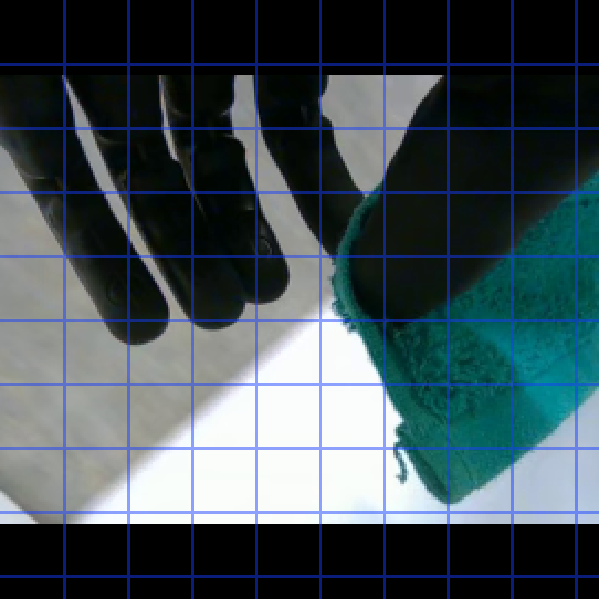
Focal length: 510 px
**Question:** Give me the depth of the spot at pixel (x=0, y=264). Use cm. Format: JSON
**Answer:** {"result_cm": 58.6}

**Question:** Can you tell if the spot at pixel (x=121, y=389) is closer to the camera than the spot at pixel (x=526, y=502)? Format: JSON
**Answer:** {"result": false}

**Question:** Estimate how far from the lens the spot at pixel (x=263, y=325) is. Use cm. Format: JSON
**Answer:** {"result_cm": 71.2}

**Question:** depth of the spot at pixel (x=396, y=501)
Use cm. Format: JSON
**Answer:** {"result_cm": 33.1}

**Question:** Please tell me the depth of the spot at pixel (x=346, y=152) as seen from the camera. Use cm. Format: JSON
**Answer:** {"result_cm": 73.2}

